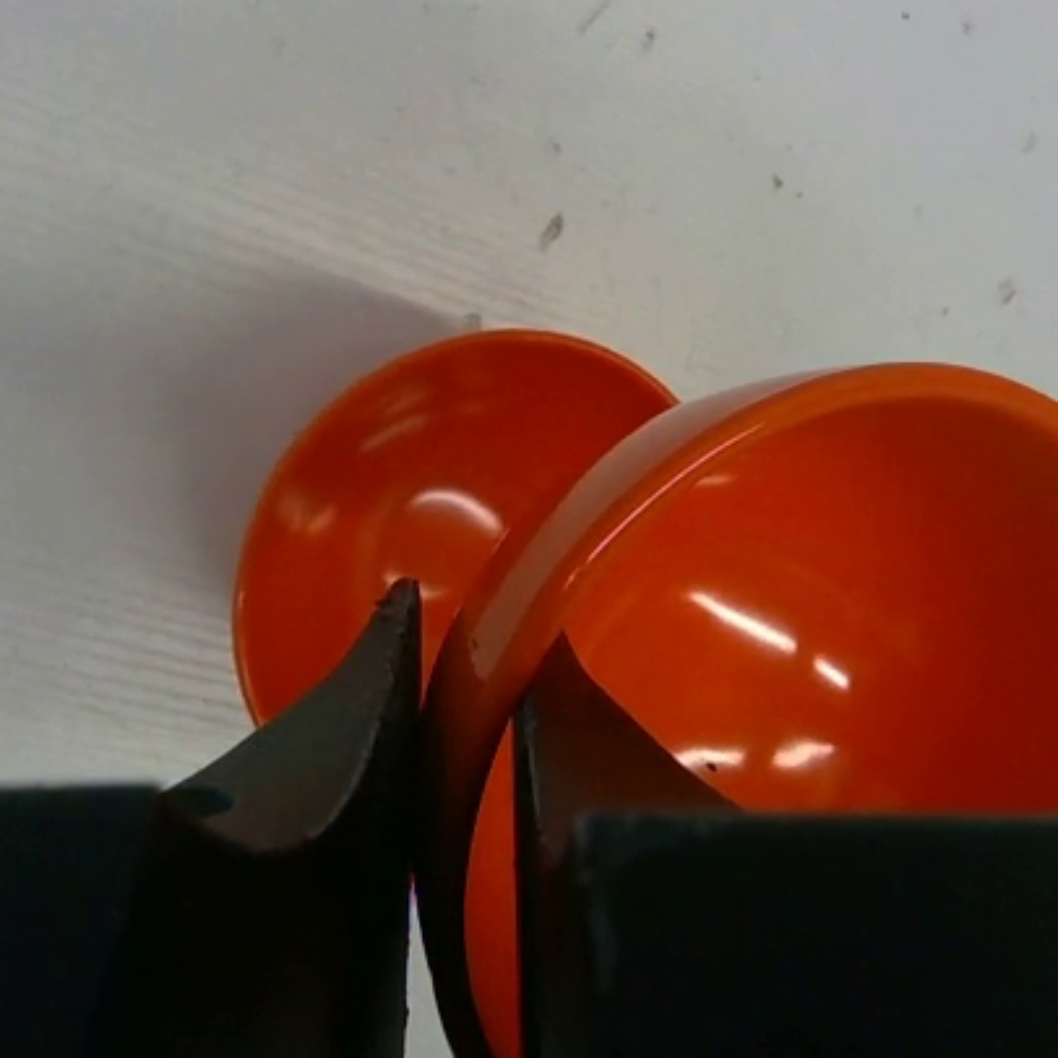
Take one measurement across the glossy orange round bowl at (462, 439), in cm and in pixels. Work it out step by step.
Actual size: about 9.2 cm
Edges: (241, 685), (563, 336)
Apparent size = sqrt((563 - 241)^2 + (685 - 336)^2) = 475 px
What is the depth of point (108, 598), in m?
0.233
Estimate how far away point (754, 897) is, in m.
0.033
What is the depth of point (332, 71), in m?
0.230
